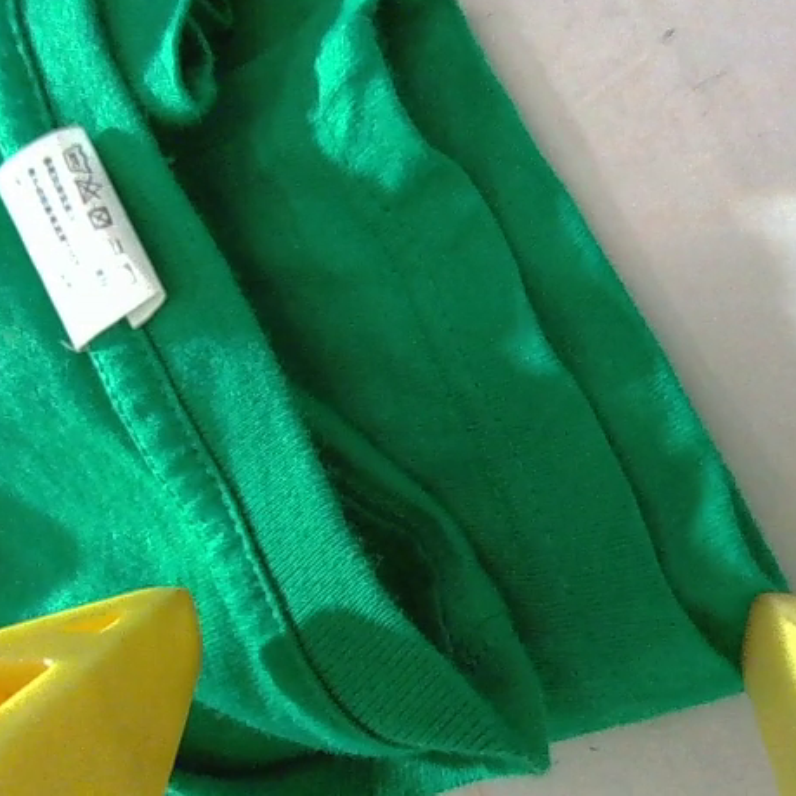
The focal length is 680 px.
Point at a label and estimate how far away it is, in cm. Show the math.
Location: (56, 189)
Edges: (33, 143), (118, 319)
Size in the image = sqrt((118 - 33)^2 + (319 - 143)^2) = 195 px
Actual size: about 3.0 cm
Depth = focal length * actual size / size in the image = 680 * 3.0 / 195 = 10.5 cm
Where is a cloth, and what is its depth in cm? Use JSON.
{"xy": [399, 430], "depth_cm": 10.6}
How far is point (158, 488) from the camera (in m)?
0.104
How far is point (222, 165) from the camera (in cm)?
10.7
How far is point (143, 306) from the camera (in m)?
0.100
